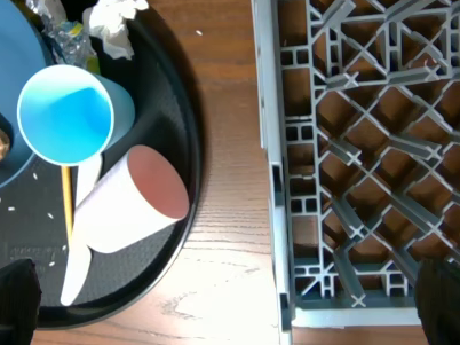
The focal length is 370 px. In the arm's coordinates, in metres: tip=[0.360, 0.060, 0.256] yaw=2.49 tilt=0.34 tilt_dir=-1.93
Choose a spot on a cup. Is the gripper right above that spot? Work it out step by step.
Cup: pixel (76, 112)
Where the gripper would land: (255, 160)
Error right in the image ≈ -0.166 m
Error up in the image ≈ 0.046 m
Image right, in the arm's axes = (cos(yaw), sin(yaw)) = (cos(2.49), sin(2.49)) = (-0.795, 0.606)
Image up, in the arm's axes = (-sin(yaw), cos(yaw)) = (-0.606, -0.795)
Move = error right × image right + error up × image up = -0.166 × (-0.795, 0.606) + 0.046 × (-0.606, -0.795) = (0.104, -0.137) m
Target = tip + move = (0.360, 0.060) + (0.104, -0.137) = (0.464, -0.077) m
Length of the move = √(0.104² + (-0.137)²) = 0.172 m
Lined up (within 0.02 m)? 0.172 ≥ 0.02, so no
